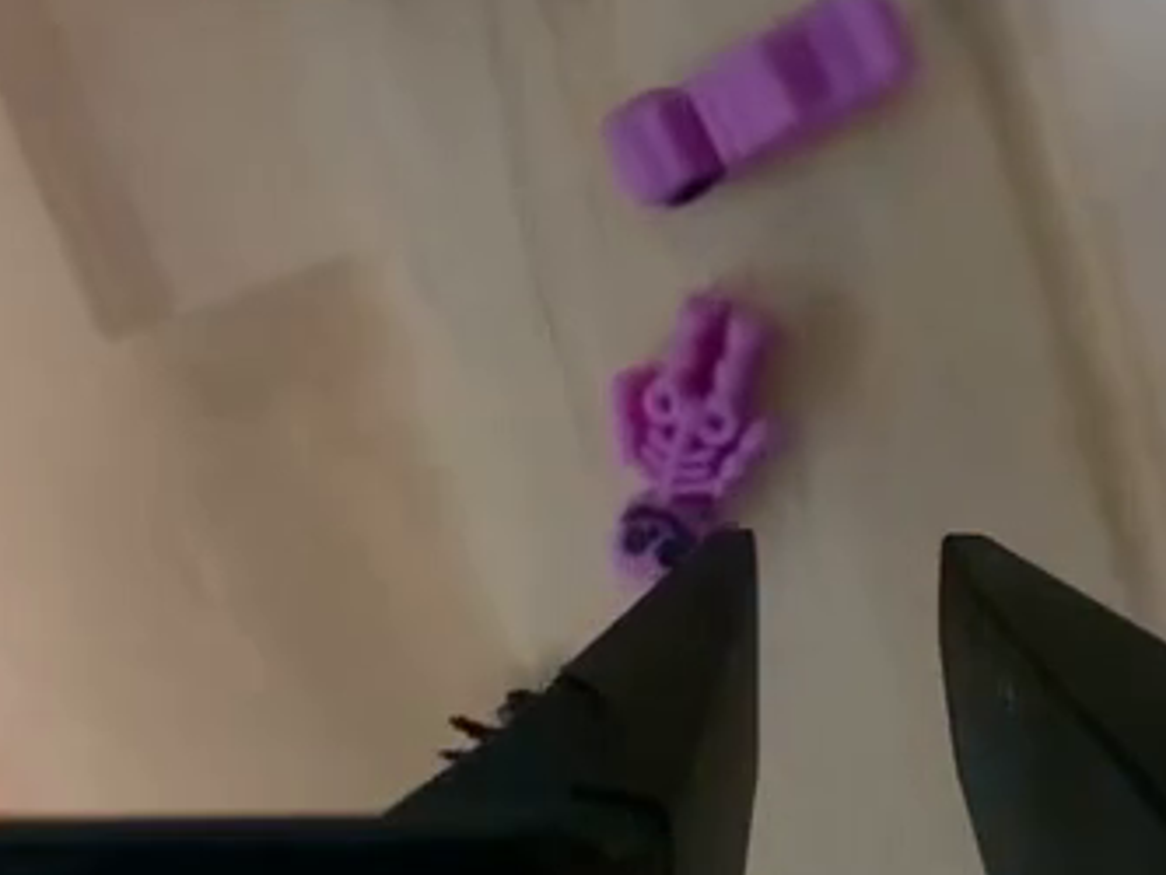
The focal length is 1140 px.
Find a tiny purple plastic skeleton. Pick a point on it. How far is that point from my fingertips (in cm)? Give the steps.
Where the fingertips would meet: pixel (854, 583), depth ≈ 11.0 cm
Tiny purple plastic skeleton: pixel (688, 421), depth ≈ 12.9 cm
Forward = object depth - fingertip depth = 12.9 - 11.0 = 1.9 cm
Right of the fingertips ≈ -1.7 cm
Down from the fingertips ≈ -1.5 cm
Total distance = sqrt(forward^2 + right^2 + down^2) = sqrt(1.9^2 + (-1.7)^2 + (-1.5)^2) = 3.0 cm
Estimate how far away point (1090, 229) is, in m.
0.126
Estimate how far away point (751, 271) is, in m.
0.133
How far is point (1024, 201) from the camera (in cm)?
12.7
